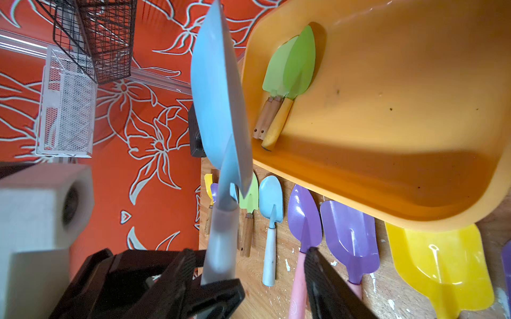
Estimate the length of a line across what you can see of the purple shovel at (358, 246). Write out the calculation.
Actual size ≈ 6.3 cm
Edge pixels: (331, 252), (376, 243)
Size in pixels = sqrt((376 - 331)^2 + (252 - 243)^2) = 46 px
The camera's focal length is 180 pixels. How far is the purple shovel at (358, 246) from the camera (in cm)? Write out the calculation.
Distance = focal length * actual size / size in pixels = 180 * 6.3 / 46 = 24.7 cm
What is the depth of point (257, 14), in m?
0.43
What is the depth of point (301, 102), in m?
0.33
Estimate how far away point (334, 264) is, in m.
0.27
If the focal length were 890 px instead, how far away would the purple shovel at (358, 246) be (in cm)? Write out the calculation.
Distance = focal length * actual size / size in pixels = 890 * 6.3 / 46 = 121.9 cm
